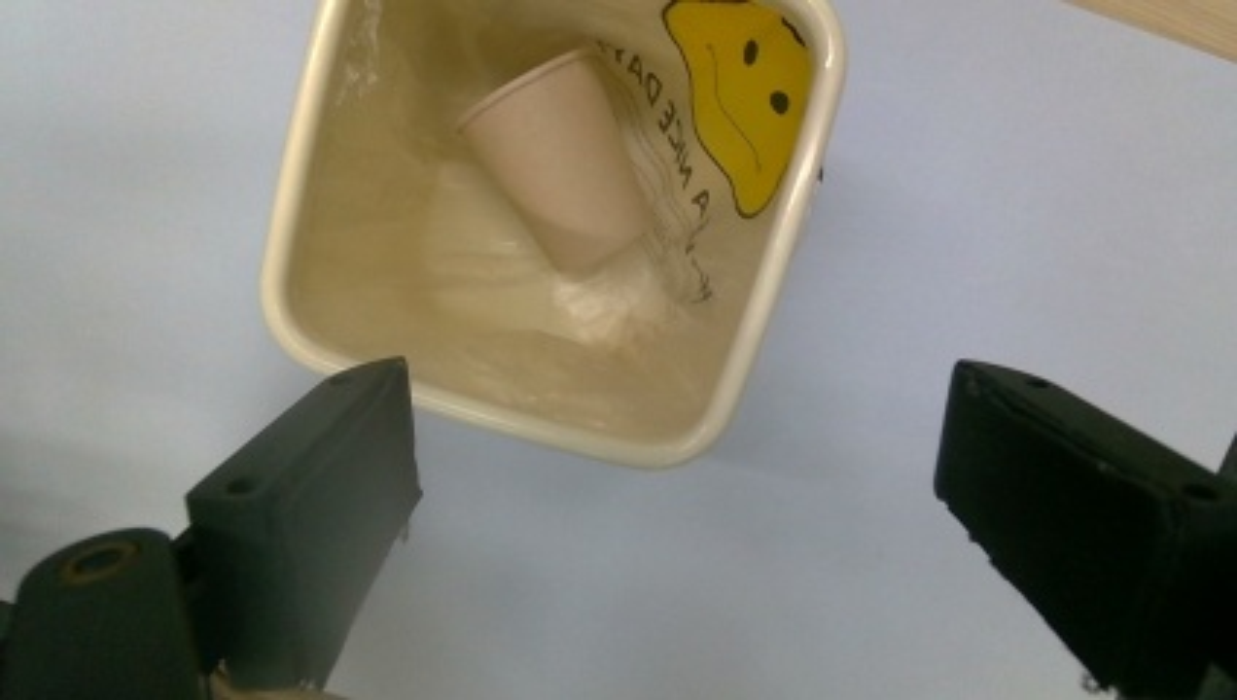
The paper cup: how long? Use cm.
8.1 centimeters
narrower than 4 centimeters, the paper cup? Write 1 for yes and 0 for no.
0
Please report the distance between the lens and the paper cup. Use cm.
26.4 centimeters
